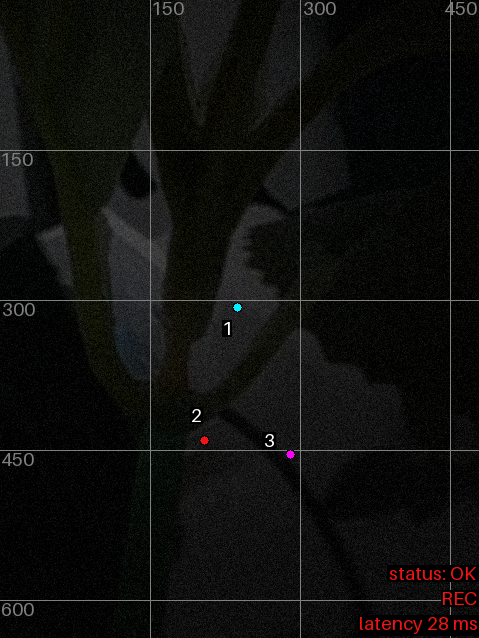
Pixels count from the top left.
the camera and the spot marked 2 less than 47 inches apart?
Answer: yes
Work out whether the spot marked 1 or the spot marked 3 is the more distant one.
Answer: the spot marked 1
